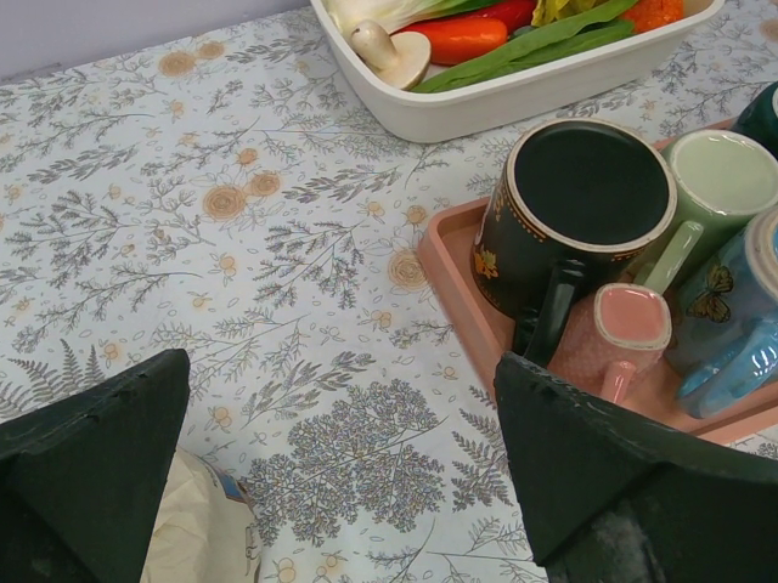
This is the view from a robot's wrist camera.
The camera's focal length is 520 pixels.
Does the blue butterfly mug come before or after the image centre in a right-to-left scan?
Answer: Before
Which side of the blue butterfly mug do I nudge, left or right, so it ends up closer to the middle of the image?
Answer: Right
